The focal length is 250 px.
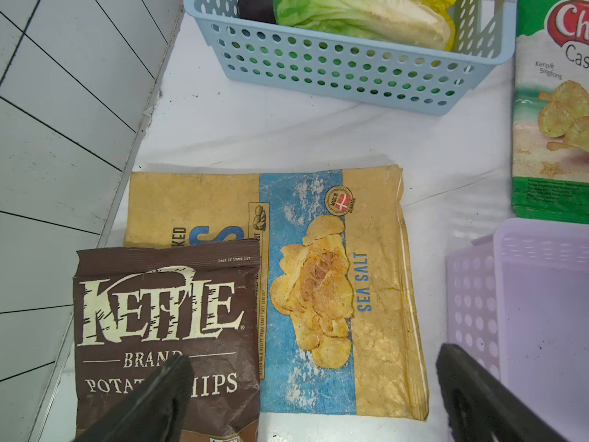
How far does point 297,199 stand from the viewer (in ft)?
0.816

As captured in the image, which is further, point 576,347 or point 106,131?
point 106,131

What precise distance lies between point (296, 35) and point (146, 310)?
259mm

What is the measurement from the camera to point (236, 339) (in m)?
0.202

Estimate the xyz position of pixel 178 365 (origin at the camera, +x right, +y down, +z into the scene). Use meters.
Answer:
(-0.038, 0.045, 0.082)

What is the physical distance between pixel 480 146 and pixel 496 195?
0.054m

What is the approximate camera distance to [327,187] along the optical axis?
0.249m

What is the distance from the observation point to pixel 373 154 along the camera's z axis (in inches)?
10.75

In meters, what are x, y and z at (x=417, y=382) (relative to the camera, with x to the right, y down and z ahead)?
(0.104, 0.127, 0.206)

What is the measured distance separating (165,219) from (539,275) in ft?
1.220

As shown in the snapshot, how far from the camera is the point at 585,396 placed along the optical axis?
21.4 cm

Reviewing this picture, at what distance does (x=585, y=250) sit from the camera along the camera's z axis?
0.621 ft

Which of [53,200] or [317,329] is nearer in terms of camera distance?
[317,329]

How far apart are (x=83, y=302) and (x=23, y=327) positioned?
0.370 feet

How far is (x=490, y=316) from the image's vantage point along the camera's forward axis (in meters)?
0.170

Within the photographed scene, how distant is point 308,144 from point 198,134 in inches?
4.88

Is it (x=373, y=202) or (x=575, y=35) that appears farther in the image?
(x=575, y=35)

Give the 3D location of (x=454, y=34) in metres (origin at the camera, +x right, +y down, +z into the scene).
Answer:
(0.186, -0.204, 0.286)

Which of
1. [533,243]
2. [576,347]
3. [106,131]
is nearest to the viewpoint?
[533,243]

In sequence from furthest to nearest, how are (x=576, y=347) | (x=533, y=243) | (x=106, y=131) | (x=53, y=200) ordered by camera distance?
(x=106, y=131), (x=53, y=200), (x=576, y=347), (x=533, y=243)

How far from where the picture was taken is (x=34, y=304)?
26.9 cm

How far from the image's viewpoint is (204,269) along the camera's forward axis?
22.1 cm

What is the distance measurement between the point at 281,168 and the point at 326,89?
9.8 centimetres
